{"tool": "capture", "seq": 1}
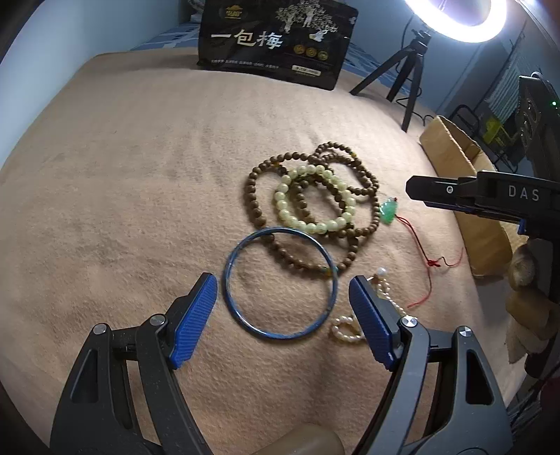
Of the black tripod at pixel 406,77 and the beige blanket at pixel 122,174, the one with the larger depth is the black tripod.
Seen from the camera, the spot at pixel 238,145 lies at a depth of 18.4 cm.
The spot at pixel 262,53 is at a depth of 26.3 cm.
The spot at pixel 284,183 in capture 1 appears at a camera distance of 16.5 cm.
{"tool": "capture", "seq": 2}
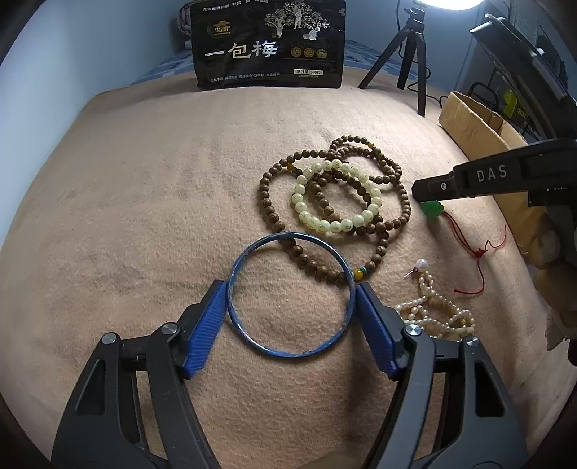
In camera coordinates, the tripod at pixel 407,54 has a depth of 28.3 cm.
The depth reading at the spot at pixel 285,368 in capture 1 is 10.3 cm.
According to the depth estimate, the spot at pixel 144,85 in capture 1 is 21.4 cm from the camera.
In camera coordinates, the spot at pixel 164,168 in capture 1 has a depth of 15.2 cm.
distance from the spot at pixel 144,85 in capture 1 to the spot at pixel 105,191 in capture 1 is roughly 19.6 cm
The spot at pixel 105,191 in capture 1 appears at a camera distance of 12.7 cm.
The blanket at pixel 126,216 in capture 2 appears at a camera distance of 13.9 cm.
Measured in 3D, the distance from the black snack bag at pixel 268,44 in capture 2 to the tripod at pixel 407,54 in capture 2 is 26.6 cm.
